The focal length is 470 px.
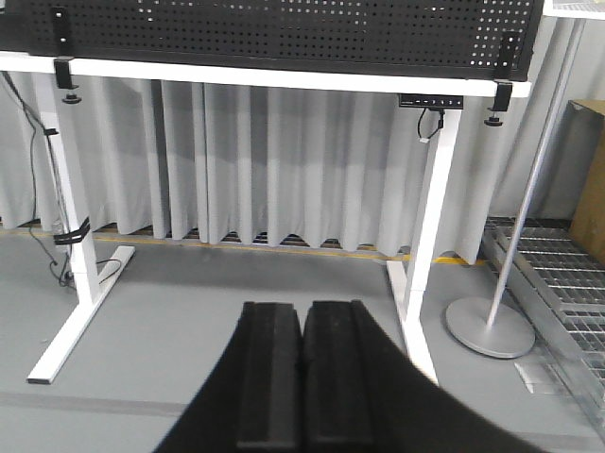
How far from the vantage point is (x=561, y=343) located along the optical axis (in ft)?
4.544

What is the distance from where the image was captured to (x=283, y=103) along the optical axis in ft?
5.477

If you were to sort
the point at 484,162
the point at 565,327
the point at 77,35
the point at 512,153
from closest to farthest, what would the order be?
the point at 77,35 < the point at 565,327 < the point at 484,162 < the point at 512,153

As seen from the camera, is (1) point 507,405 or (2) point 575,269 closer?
(1) point 507,405

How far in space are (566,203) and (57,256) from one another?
6.881 ft

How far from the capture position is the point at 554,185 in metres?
1.988

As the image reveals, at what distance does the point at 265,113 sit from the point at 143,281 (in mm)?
759

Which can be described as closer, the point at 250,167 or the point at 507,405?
the point at 507,405

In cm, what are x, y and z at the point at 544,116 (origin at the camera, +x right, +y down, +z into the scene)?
(91.8, -36.0, 178.9)

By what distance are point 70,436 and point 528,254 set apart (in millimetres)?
1523

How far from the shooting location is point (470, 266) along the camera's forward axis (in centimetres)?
192.4

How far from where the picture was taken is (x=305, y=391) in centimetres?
8.4

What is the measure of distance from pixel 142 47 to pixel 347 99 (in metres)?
0.892

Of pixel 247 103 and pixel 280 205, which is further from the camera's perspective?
pixel 280 205

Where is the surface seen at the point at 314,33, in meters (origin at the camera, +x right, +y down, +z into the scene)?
(0.023, -0.348, 0.918)

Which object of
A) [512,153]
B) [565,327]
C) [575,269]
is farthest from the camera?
[512,153]

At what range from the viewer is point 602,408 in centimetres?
120.9

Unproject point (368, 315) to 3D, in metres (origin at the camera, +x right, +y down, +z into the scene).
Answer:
(0.016, 0.025, 0.112)

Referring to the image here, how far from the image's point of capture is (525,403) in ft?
4.246

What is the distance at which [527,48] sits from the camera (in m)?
0.938

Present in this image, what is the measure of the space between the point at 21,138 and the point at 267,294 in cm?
112.4

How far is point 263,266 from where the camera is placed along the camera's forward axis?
184.8cm

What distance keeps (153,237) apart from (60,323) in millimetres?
536
